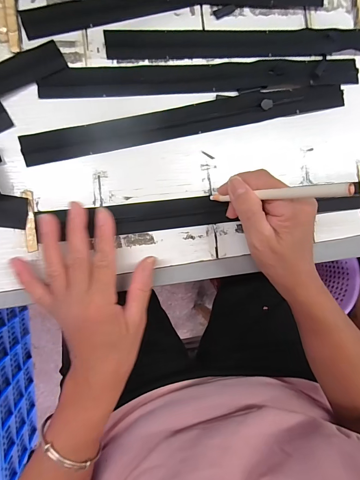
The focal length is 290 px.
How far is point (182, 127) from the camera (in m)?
0.303
